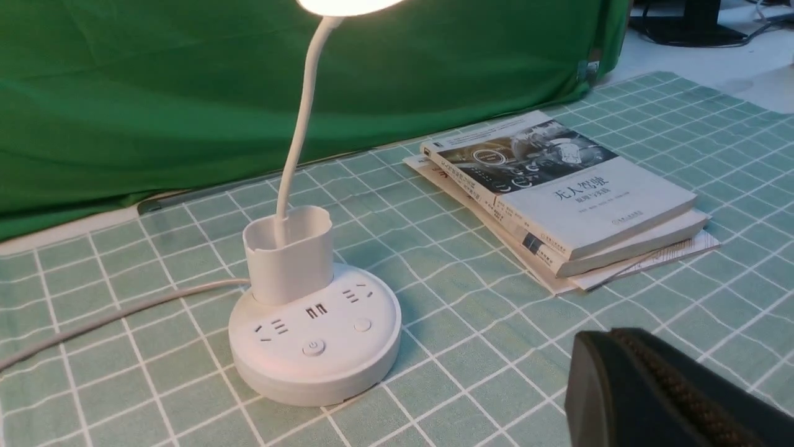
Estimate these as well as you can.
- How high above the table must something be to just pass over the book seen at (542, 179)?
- 3.9 cm
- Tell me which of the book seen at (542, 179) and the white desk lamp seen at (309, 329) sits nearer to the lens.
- The white desk lamp
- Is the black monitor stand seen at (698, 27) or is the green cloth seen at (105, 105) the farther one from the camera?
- The black monitor stand
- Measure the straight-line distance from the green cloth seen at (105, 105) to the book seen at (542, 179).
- 44.6 cm
